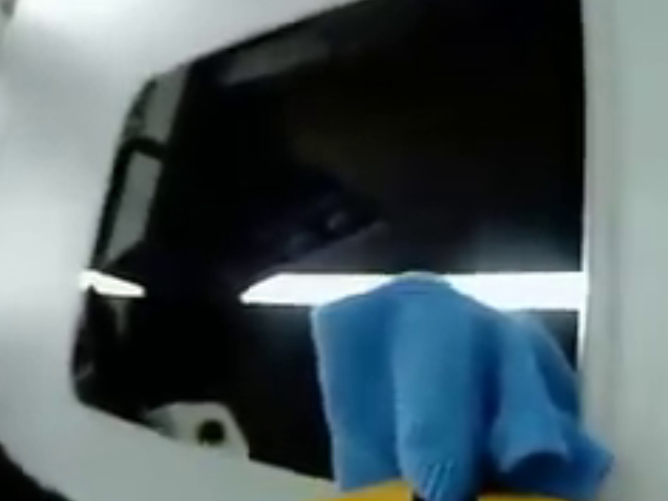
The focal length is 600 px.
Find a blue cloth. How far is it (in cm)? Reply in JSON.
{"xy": [451, 394], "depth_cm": 10.7}
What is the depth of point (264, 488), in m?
0.164
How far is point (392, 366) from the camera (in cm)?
11.9
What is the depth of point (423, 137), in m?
0.168
